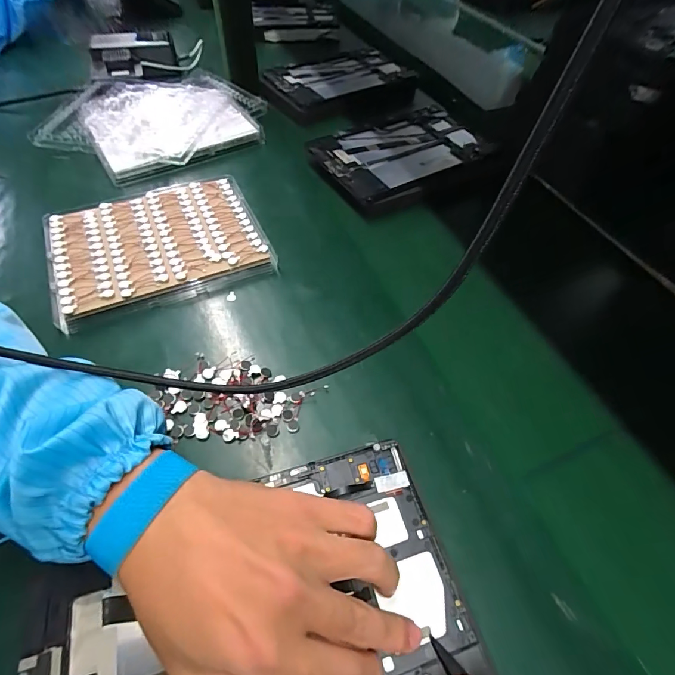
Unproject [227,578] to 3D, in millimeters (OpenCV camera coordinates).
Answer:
(-46, 102, 165)

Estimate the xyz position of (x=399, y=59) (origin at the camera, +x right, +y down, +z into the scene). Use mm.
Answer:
(119, -532, 749)

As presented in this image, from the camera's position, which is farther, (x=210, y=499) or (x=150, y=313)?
(x=150, y=313)

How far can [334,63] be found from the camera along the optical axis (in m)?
0.722

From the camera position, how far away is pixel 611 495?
12.06 inches

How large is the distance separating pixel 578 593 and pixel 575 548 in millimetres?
29

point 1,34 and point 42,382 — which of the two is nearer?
point 42,382

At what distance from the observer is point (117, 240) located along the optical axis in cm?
41.3

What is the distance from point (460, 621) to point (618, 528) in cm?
15.4

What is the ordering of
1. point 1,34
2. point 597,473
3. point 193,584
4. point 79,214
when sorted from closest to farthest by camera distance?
point 193,584
point 597,473
point 79,214
point 1,34

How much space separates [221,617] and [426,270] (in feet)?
1.265

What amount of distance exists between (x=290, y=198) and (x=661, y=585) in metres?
0.507

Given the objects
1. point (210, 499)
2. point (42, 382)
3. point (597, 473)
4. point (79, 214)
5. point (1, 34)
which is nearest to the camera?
point (210, 499)

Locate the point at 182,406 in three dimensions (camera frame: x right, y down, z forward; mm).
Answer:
(-128, 57, 324)

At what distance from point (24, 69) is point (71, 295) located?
0.764 metres

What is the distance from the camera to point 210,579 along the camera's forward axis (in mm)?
164

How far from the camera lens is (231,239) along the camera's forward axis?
420mm

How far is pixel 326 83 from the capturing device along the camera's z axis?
2.194ft

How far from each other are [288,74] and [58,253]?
0.509 m

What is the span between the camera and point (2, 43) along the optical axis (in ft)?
2.486

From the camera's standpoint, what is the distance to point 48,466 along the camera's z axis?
6.70 inches

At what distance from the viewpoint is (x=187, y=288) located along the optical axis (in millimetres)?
390

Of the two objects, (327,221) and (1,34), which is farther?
(1,34)
